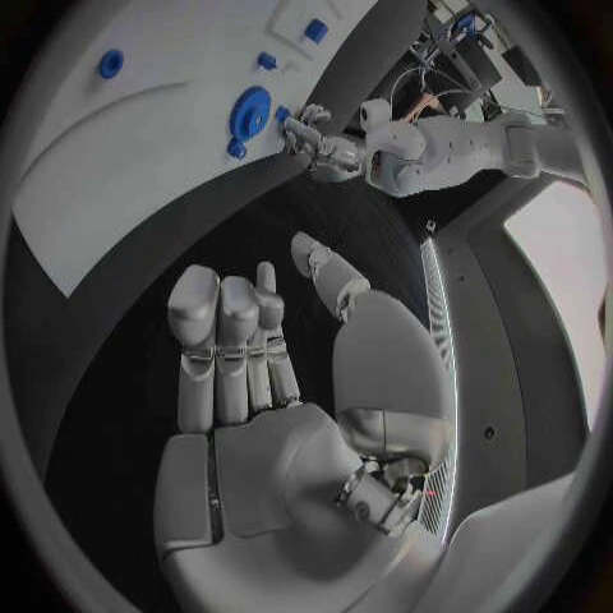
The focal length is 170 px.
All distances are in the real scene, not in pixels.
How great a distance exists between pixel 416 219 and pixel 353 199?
1.77 meters

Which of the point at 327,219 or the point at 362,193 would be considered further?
the point at 362,193

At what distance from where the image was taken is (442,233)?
84.50 inches

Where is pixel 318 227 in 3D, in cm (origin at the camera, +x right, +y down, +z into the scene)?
(9.7, -35.4, 93.0)

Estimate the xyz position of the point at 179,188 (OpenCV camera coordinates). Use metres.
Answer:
(-0.147, -0.114, 0.158)

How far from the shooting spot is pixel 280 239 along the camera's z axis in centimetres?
74.1

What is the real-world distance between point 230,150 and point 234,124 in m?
0.04

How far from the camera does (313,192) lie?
40.53 inches

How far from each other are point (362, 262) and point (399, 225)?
147.8 cm

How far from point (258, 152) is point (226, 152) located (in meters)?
0.08

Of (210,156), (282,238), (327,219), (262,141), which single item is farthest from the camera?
(327,219)

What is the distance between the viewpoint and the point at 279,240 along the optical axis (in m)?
0.73

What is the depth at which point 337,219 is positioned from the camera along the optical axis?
3.565 feet

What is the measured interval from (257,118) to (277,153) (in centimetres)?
19.5

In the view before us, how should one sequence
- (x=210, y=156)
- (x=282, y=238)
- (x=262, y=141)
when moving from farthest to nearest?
1. (x=282, y=238)
2. (x=262, y=141)
3. (x=210, y=156)

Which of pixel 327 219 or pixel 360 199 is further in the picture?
pixel 360 199

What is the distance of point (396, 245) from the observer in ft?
5.47

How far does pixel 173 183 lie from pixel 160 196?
19 mm

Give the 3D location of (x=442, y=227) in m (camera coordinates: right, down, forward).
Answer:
(2.351, -1.046, 2.185)

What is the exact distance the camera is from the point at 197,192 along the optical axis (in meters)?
0.21

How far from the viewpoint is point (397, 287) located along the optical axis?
1.32 m

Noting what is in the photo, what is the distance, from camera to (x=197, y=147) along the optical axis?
139mm
